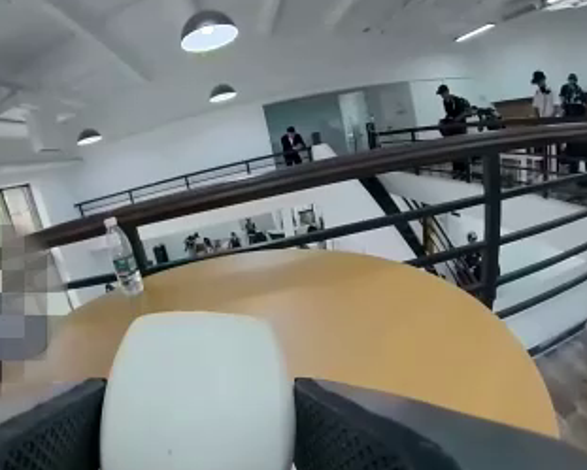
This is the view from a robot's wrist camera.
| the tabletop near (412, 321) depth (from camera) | 0.473 meters |
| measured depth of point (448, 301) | 0.509 meters |
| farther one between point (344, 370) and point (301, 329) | point (301, 329) |
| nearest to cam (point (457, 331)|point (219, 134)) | point (457, 331) |
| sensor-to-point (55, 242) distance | 0.764 meters |
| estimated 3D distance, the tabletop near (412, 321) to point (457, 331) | 0.073 meters |
